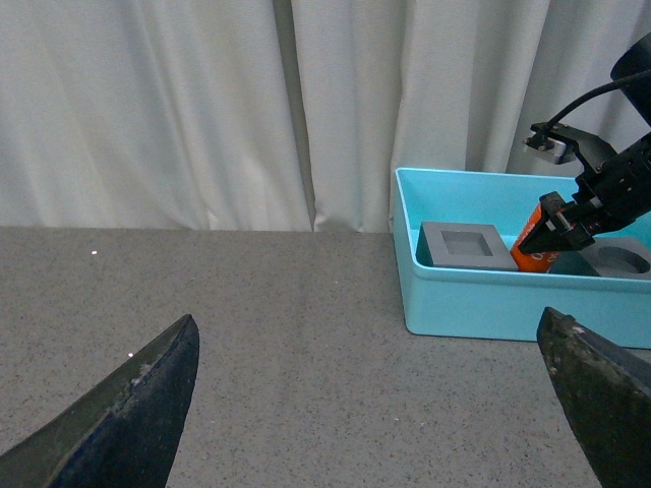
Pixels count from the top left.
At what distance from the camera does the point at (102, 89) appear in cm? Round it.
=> 51 centimetres
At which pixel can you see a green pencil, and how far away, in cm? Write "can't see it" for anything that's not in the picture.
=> can't see it
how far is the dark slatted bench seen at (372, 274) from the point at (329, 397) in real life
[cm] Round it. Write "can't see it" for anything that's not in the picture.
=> can't see it
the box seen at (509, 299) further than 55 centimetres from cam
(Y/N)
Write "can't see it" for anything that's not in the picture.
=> N
